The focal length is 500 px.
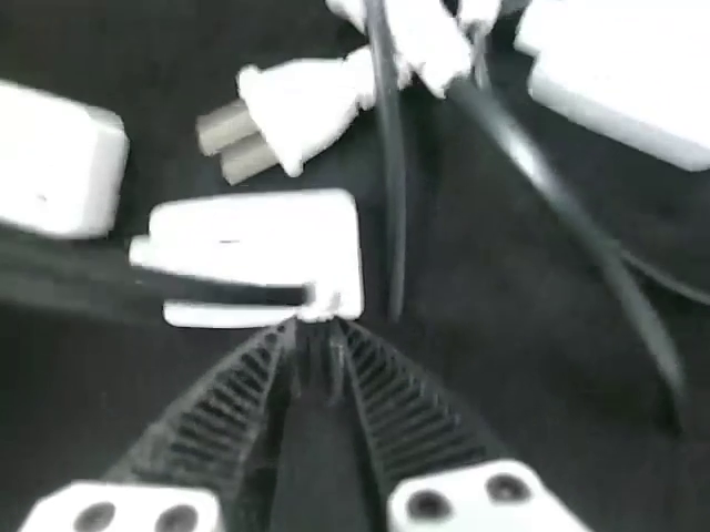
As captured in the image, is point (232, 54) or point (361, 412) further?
point (232, 54)

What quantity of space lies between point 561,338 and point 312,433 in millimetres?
74

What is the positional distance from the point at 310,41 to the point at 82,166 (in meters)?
0.065

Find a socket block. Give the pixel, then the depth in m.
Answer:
[261, 249], 0.129 m

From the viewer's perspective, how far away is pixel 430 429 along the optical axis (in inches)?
3.63

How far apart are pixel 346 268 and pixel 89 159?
0.068 metres

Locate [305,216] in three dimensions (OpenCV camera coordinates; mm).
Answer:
(-11, -11, 127)

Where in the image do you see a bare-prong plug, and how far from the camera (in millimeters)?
[294,105], 116 millimeters

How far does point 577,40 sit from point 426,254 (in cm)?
6.1

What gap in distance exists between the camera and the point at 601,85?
11.2 centimetres

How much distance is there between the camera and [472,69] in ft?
0.361

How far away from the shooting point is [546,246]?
0.135 meters

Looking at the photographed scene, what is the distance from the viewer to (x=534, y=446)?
0.142m

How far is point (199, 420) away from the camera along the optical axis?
0.302ft

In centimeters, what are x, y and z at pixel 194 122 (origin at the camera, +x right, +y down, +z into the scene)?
(-4.1, -3.6, 13.4)

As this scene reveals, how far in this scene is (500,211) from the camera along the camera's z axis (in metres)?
0.135

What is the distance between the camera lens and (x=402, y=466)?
0.085 meters

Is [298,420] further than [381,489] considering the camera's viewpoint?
Yes
